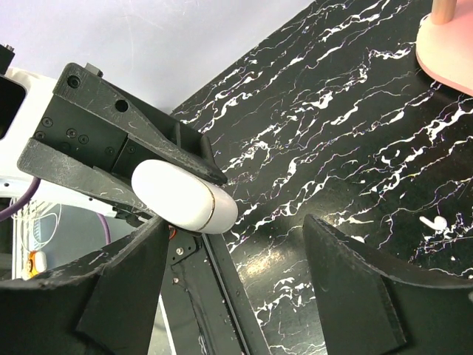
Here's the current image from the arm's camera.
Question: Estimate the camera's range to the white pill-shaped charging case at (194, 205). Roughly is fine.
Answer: About 0.13 m.

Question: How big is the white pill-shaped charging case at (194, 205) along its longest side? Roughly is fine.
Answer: About 0.06 m.

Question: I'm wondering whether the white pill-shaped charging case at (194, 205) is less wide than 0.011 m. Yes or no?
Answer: No.

